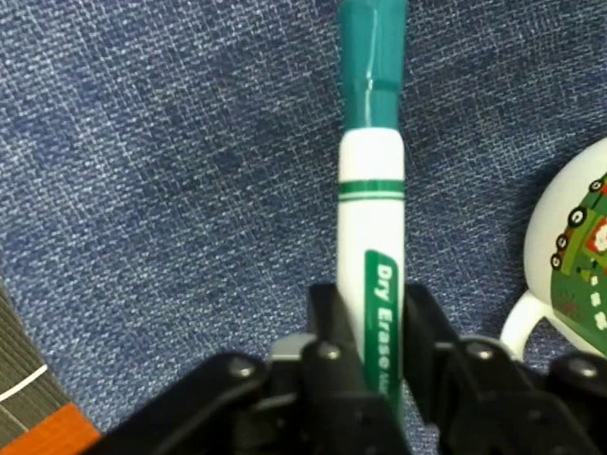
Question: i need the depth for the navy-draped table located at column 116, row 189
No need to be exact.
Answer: 263 mm

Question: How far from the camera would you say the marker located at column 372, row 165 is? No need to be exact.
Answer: 161 mm

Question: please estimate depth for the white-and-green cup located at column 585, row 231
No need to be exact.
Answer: 276 mm

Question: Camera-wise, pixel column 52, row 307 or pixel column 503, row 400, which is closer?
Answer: pixel column 503, row 400

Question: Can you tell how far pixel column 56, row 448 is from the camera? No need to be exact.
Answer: 1176 mm

